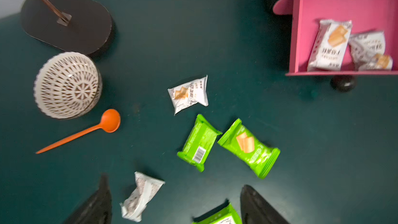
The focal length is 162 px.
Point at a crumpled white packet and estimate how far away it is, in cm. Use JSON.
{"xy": [140, 197], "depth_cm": 25.4}
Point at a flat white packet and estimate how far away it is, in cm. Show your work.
Pixel: (189, 94)
Opposite edges: (171, 100), (206, 91)
Size in pixels = √((206 - 171)² + (100 - 91)²) = 36 px
Actual size ≈ 6.7 cm
Depth = focal length × actual size / size in pixels = 162 × 6.7 / 36 = 30.2 cm
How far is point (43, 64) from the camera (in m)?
0.347
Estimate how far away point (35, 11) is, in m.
0.344
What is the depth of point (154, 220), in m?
0.278
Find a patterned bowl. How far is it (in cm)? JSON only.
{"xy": [67, 84], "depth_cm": 30.2}
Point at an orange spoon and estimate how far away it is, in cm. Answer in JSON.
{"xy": [88, 131], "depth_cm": 30.5}
